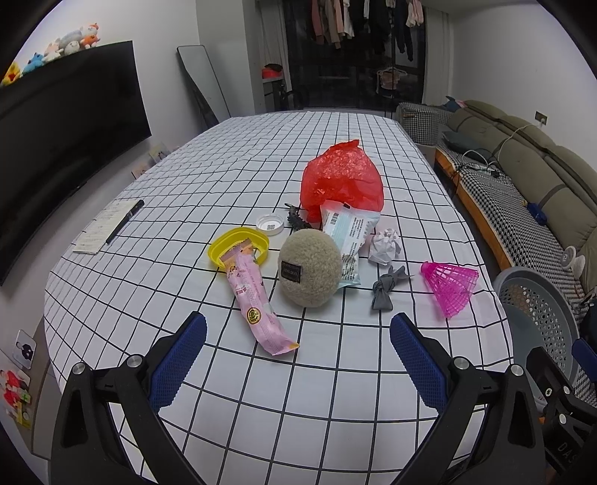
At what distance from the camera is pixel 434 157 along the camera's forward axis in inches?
56.01

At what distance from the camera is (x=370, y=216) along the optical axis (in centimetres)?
26.8

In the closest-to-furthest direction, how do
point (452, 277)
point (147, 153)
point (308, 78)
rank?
point (452, 277)
point (147, 153)
point (308, 78)

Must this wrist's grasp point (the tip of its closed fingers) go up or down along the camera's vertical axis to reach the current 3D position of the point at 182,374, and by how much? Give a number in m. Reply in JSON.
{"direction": "down", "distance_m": 0.018}

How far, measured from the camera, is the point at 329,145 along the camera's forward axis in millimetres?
576

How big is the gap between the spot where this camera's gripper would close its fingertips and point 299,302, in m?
0.090

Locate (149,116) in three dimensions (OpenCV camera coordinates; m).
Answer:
(-1.153, -1.022, 1.257)

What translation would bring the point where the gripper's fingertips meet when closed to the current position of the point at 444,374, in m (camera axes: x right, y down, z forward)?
(0.051, 0.009, -0.071)

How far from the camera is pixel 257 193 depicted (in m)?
0.406

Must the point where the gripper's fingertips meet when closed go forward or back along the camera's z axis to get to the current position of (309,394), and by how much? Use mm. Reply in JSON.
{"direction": "forward", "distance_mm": 38}

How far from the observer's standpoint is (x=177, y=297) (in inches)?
9.80

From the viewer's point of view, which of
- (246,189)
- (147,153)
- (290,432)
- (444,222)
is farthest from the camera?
(147,153)

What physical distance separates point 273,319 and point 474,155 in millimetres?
1800

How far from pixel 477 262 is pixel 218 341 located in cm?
34.3

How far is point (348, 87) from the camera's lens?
114.09 inches

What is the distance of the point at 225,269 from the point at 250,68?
2448 millimetres

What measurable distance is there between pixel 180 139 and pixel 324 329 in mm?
2126

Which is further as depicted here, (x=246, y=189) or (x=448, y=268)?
(x=246, y=189)

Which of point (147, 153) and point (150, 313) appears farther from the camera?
point (147, 153)

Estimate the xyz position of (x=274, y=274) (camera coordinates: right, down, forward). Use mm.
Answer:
(-29, 28, 269)

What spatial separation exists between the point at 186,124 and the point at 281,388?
7.493 feet

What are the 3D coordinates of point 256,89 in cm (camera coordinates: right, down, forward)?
(-45.8, -174.6, 201.5)

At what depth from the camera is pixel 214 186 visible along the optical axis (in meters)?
0.446

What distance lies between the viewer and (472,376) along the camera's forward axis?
0.054 metres

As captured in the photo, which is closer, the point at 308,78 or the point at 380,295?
the point at 380,295

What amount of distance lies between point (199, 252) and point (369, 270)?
23.0cm

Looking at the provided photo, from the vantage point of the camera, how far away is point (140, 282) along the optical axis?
26.8 centimetres
